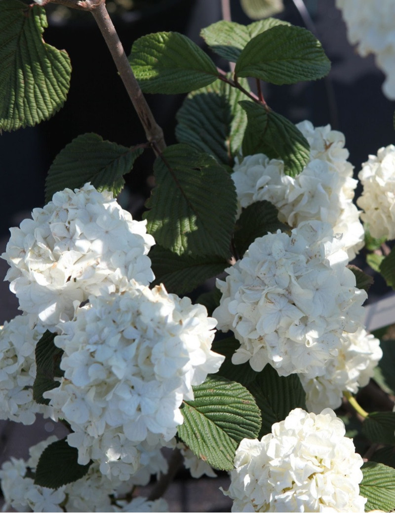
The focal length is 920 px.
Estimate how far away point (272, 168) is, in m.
0.46
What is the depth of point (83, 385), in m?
0.35
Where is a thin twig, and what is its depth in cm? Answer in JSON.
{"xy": [167, 476], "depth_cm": 55.3}
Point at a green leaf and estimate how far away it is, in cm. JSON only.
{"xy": [191, 203], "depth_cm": 43.5}
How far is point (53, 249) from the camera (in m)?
0.38
